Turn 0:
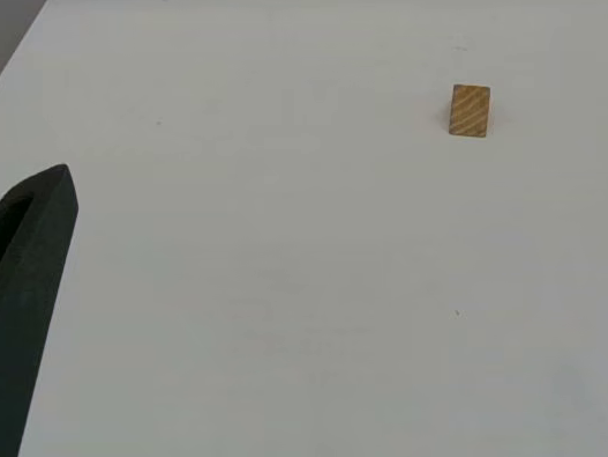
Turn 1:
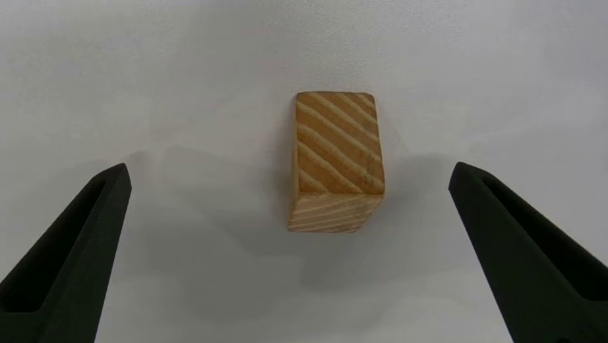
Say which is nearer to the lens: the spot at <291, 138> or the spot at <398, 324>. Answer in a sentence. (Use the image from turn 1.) Between the spot at <291, 138> and the spot at <398, 324>, the lens is nearest to the spot at <291, 138>.
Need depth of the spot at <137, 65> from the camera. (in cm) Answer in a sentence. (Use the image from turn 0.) Judging by eye, the spot at <137, 65> is 59.2 centimeters from the camera.
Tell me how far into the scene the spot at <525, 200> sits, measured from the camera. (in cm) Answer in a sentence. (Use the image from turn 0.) Along the camera's viewing axis, the spot at <525, 200> is 44.9 centimeters out.
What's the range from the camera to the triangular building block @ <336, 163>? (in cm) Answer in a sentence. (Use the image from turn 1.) The triangular building block @ <336, 163> is at a depth of 12.3 centimeters.
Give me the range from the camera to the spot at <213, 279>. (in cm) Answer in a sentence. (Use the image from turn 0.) The z-distance from the camera to the spot at <213, 279> is 41.0 centimeters.
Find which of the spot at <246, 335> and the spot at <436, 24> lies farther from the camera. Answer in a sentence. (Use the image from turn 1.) Depth comparison of the spot at <246, 335> and the spot at <436, 24>: the farther is the spot at <246, 335>.
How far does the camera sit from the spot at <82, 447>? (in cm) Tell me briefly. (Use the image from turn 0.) The depth of the spot at <82, 447> is 33.4 centimeters.
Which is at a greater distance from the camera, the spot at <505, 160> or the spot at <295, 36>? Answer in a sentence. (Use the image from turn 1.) Checking the spot at <505, 160> against the spot at <295, 36>, the farther from the camera turns out to be the spot at <505, 160>.
